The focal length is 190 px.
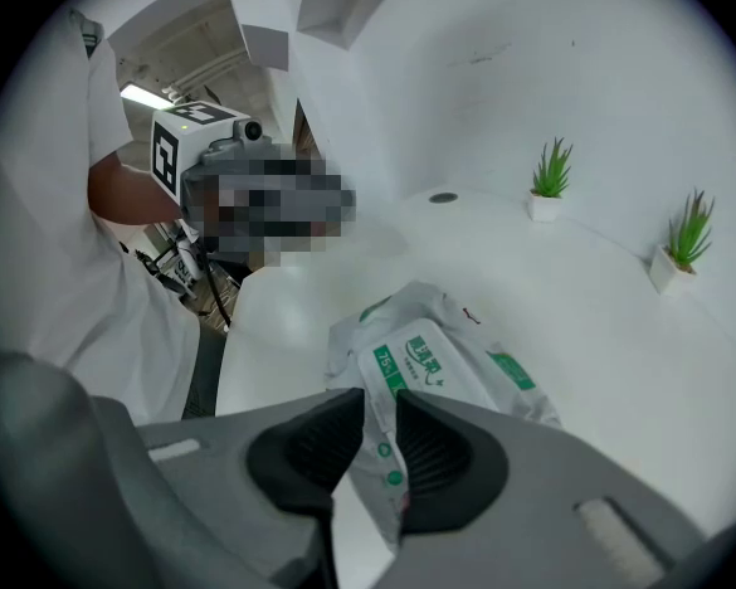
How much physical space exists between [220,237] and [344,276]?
18.1cm

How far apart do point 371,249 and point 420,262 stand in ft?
0.34

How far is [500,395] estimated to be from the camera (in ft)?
0.31

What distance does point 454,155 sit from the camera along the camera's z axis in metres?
0.39

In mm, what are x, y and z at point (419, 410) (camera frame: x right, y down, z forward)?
(25, 57, 82)

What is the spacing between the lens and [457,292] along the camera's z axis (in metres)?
0.21

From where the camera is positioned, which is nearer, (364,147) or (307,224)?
(307,224)

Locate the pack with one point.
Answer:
[443, 366]

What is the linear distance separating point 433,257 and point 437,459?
9.62 inches

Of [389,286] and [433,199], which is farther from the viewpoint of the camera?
[433,199]

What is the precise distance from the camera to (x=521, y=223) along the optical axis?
250 mm

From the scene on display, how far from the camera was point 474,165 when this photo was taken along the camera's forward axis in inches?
14.06

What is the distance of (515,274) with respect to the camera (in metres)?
0.19

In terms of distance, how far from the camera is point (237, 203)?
130 mm

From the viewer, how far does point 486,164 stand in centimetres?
32.6

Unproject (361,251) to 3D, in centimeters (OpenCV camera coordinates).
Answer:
(-1.2, -7.9, 34.0)

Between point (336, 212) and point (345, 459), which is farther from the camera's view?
point (336, 212)

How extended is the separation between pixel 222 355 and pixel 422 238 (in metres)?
0.40
